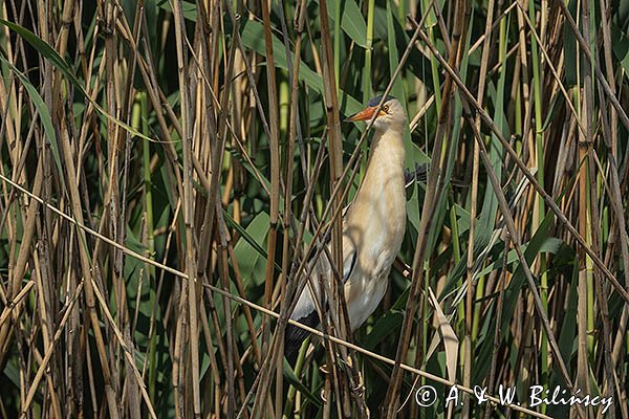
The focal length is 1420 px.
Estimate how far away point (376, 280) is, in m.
1.639
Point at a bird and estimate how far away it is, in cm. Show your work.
Position in the image: (364, 227)
Edge pixels: (288, 355), (402, 106)
Span in the image = √((402 − 288)² + (355 − 106)²) = 274 px
True span ≈ 32.0 cm
Depth = focal length × true span ÷ span in the image = 1420 × 32.0 ÷ 274 = 165.8 cm
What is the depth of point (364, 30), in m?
1.474
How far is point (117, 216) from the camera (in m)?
1.372
